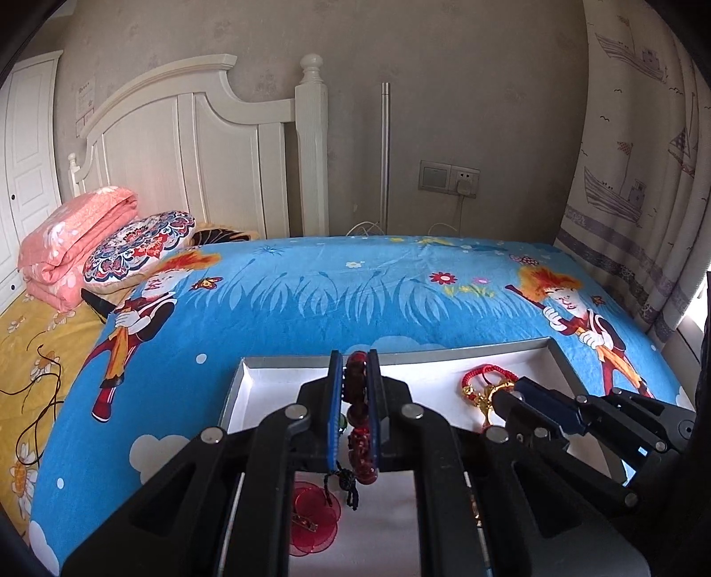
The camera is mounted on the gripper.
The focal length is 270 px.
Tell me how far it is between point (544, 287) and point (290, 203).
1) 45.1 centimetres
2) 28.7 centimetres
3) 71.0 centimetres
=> 3)
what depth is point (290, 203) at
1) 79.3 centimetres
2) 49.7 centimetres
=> 1)
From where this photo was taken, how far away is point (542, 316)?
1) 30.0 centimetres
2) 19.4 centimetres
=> 1)
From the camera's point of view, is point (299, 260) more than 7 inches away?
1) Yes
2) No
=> 1)
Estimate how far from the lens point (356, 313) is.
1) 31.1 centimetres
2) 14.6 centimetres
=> 1)
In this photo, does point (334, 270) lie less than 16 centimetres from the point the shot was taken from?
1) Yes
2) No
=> 2)
